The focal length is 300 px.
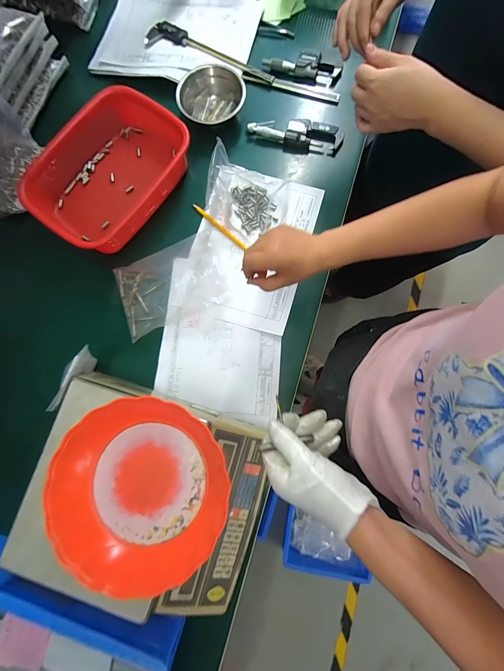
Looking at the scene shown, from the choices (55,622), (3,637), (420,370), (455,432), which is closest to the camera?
(455,432)

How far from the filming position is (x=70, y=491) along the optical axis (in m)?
0.371

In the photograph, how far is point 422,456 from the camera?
26.7 centimetres

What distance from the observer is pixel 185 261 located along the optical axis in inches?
21.86

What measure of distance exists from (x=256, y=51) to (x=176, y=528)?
874mm

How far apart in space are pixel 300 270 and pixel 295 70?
1.568 ft

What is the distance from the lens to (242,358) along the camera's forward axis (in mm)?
531

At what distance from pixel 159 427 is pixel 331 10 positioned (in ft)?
2.881

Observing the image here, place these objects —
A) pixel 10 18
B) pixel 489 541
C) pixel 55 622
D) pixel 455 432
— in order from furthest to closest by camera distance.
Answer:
1. pixel 10 18
2. pixel 55 622
3. pixel 455 432
4. pixel 489 541

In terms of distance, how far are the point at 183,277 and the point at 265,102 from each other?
0.396 m

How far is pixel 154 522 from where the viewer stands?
383 mm

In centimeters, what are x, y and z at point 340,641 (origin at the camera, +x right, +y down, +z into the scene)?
(30.9, 106.4, 105.7)

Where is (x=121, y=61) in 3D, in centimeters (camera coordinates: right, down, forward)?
(-25.5, -53.6, 59.5)

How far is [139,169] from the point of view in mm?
570

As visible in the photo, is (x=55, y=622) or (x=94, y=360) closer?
(x=55, y=622)

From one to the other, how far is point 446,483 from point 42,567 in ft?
1.530

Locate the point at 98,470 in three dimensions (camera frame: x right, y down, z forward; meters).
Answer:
(-0.198, 0.174, 0.392)

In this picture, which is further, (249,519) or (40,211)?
(40,211)

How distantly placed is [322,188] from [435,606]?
596 millimetres

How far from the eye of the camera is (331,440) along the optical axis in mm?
304

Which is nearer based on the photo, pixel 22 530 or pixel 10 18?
pixel 22 530

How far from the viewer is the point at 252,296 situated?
54.3 centimetres

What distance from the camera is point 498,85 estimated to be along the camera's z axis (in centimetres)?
32.3
